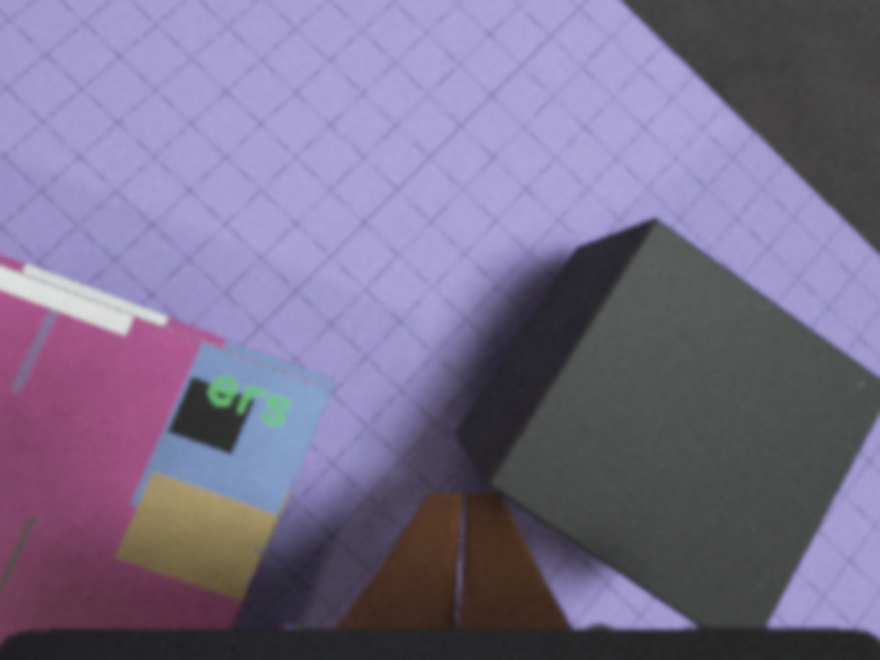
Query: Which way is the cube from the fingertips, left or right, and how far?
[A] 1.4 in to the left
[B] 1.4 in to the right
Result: [B]
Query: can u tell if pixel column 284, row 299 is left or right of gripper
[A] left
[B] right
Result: [A]
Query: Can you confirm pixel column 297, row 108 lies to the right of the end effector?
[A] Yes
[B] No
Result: [B]
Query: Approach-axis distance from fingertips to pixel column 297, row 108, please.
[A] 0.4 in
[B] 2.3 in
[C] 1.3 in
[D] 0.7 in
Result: [B]
